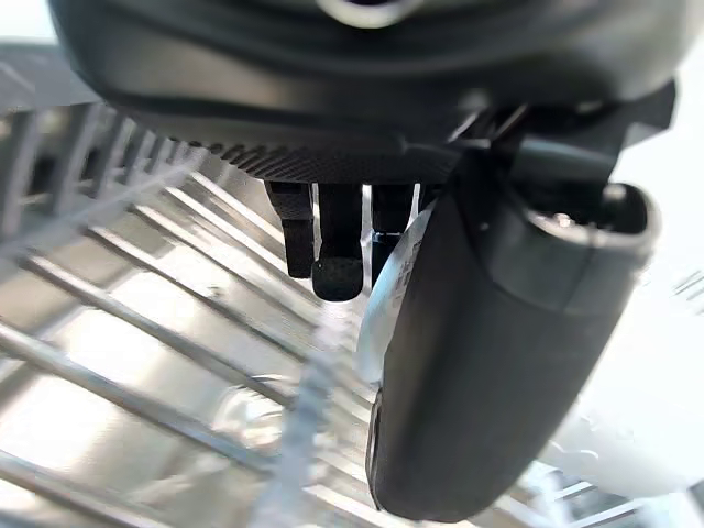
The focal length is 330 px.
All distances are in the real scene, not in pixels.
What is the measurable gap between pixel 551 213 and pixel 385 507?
80 mm

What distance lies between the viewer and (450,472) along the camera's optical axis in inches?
2.47

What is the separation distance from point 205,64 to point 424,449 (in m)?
0.07

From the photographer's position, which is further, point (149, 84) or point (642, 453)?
point (642, 453)

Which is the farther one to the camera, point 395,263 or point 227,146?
point 395,263

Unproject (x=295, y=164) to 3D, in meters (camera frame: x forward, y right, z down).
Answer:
(0.075, -0.017, -0.027)

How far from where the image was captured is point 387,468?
2.89 inches

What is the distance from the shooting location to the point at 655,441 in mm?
85

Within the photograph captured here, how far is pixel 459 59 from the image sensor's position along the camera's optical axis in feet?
0.12

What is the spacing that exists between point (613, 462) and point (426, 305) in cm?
8.1

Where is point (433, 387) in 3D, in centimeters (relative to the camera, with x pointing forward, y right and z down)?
(5.4, 1.1, 1.8)

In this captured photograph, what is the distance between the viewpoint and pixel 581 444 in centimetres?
8.6

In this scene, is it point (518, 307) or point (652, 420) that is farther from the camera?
point (652, 420)

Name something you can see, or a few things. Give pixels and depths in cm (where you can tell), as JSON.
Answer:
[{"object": "white cup wall", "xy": [660, 385], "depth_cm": 8.1}, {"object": "rack wires", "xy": [165, 364]}]

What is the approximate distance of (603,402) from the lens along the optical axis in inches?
3.20

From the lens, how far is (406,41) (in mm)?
36

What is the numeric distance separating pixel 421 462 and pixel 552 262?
0.05m

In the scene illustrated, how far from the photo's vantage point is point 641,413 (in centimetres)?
8.2
